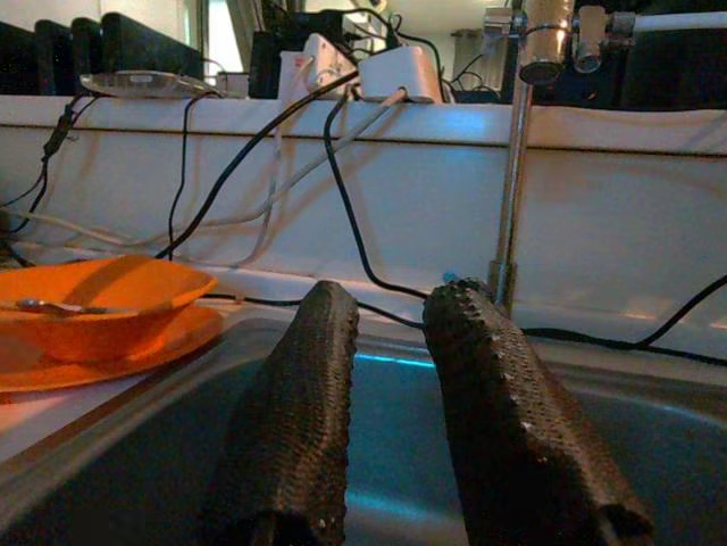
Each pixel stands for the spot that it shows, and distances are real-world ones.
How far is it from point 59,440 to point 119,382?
7.4 centimetres

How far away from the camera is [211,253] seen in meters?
0.574

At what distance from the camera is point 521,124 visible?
1.290 ft

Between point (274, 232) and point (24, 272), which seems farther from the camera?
point (274, 232)

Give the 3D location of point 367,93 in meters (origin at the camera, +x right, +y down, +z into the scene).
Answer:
(0.003, -0.169, 0.441)

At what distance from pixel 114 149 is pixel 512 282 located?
0.506 metres

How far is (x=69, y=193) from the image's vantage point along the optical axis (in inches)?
23.70

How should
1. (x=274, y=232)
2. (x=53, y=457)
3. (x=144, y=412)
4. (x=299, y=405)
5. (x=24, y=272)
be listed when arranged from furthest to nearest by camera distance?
(x=274, y=232) > (x=24, y=272) > (x=144, y=412) > (x=53, y=457) > (x=299, y=405)

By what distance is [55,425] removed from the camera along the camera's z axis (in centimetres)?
29.3

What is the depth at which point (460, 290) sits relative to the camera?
95 millimetres

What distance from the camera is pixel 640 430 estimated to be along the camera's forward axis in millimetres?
366

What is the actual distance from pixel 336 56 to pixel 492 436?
51.4cm

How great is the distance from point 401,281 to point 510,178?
0.540 feet

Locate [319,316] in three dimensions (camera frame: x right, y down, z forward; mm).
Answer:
(-8, 9, 83)

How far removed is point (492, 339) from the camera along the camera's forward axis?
7.4cm

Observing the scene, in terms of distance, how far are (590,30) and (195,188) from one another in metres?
0.445

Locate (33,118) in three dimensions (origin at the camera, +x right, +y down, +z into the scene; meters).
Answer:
(-0.426, -0.190, 0.577)

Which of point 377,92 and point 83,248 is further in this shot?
point 83,248

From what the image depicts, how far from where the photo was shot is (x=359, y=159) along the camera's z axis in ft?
1.637

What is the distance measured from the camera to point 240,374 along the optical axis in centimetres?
40.7

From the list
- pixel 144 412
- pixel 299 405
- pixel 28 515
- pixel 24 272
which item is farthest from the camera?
pixel 24 272

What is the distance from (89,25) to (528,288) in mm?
660
